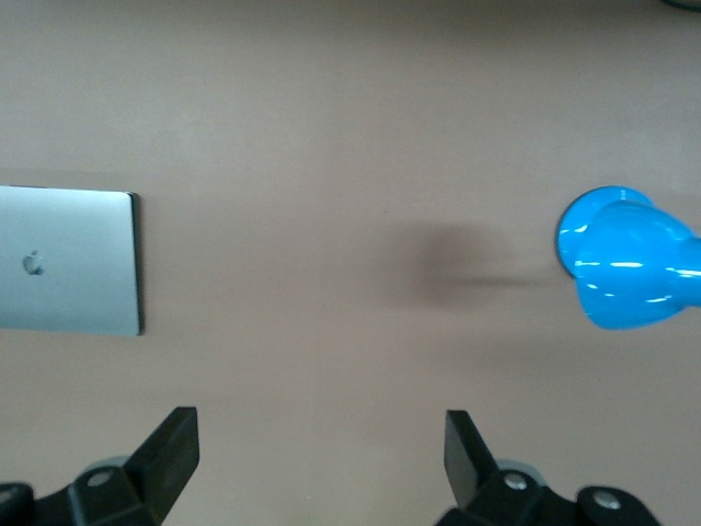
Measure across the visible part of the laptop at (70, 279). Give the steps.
True size ≈ 20.8 cm
Edge pixels: (70, 190), (70, 331)
Size in the image = 331 - 190 = 141 px
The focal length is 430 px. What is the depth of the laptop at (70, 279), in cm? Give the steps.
Distance = focal length * true size / size in the image = 430 * 20.8 / 141 = 63.4 cm
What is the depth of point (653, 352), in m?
0.61
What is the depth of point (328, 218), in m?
0.60
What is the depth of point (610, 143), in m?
0.57
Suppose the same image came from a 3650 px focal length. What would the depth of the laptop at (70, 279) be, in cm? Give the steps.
Distance = focal length * true size / size in the image = 3650 * 20.8 / 141 = 538.4 cm
